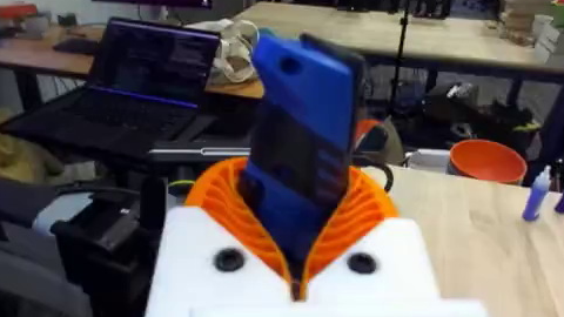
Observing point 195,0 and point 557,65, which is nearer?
point 195,0

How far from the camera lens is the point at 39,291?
1.349 ft

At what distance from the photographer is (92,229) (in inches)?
14.08

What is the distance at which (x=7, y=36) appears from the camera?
170.9cm

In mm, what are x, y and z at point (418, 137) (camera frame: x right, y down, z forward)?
(868, -132, 2716)

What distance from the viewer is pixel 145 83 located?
3.223 feet

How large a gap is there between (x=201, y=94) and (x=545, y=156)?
185.8 cm

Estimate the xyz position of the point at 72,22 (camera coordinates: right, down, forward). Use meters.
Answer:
(-0.955, -0.620, 1.942)

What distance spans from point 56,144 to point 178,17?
1420 mm

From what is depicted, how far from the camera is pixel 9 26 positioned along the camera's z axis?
1.68 m

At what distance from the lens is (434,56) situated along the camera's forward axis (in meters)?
2.10

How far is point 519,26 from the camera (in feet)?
7.42

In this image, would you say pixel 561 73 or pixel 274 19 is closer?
pixel 561 73

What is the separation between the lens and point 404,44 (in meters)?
2.21

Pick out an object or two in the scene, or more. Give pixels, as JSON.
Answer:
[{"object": "barrel", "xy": [299, 189]}]

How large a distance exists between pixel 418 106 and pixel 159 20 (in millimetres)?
1842

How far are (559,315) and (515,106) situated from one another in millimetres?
2454

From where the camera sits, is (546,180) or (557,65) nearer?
(546,180)
